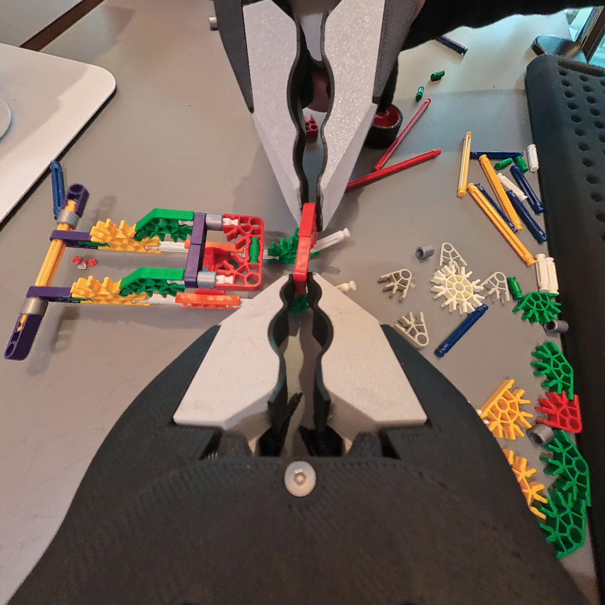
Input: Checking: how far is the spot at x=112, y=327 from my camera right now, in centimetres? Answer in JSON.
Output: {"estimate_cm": 16}
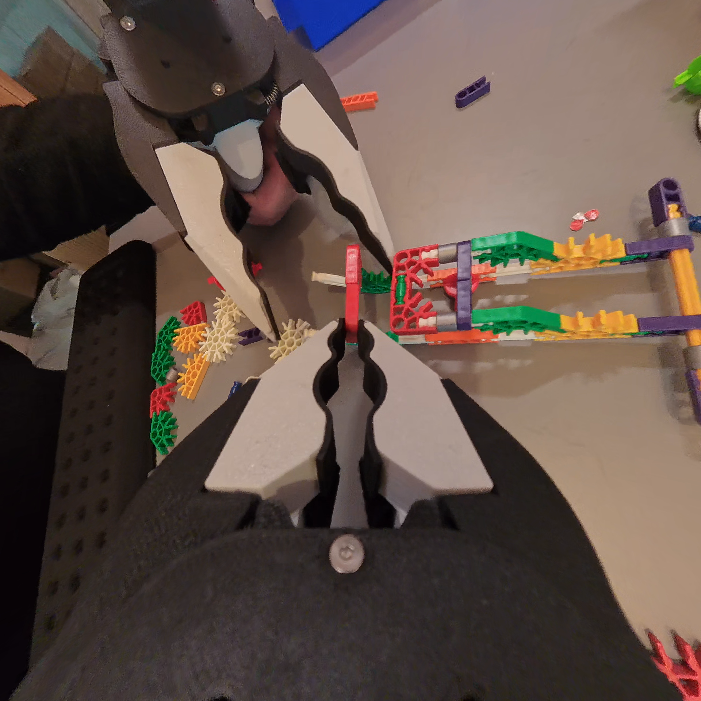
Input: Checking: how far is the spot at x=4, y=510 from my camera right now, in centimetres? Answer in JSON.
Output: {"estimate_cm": 22}
